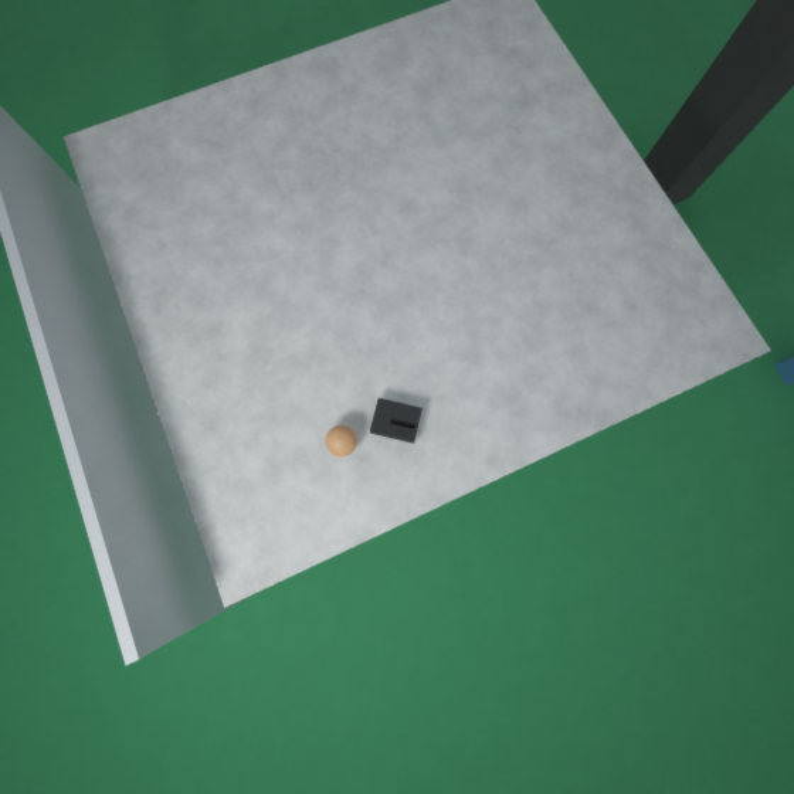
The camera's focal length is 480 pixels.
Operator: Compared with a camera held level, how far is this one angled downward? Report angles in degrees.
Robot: 76
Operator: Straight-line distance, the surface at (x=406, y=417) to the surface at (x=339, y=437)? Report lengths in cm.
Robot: 14.1
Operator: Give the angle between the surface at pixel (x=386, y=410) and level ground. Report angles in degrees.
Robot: 0
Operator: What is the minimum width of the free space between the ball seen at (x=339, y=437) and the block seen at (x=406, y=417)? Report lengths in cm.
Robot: 2.8
